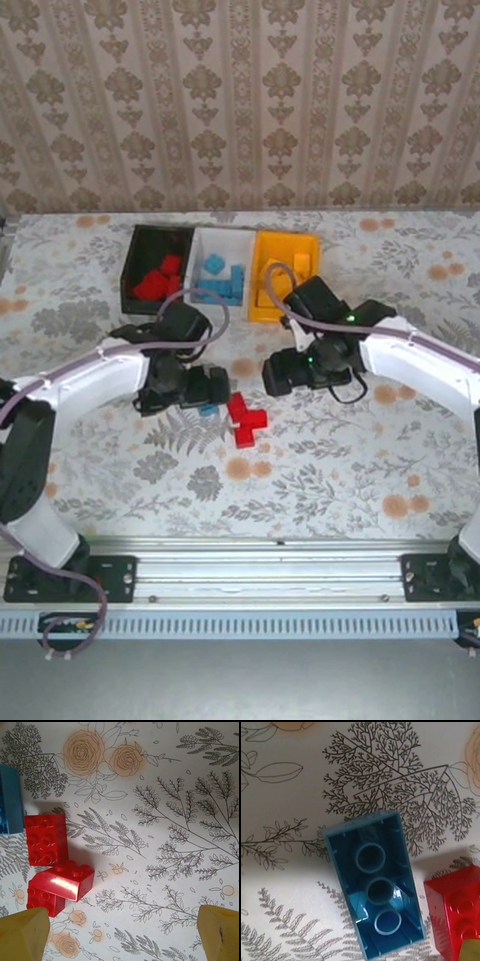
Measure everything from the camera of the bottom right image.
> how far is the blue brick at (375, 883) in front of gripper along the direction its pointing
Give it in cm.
In the gripper's forward direction, the gap from the tips to the blue brick at (375, 883) measures 2.2 centimetres.
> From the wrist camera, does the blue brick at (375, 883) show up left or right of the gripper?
Relative to my fingers, the blue brick at (375, 883) is on my right.
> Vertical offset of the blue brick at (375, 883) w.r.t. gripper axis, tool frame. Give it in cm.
In the gripper frame, the vertical correction needed to align with the blue brick at (375, 883) is 1.9 centimetres up.
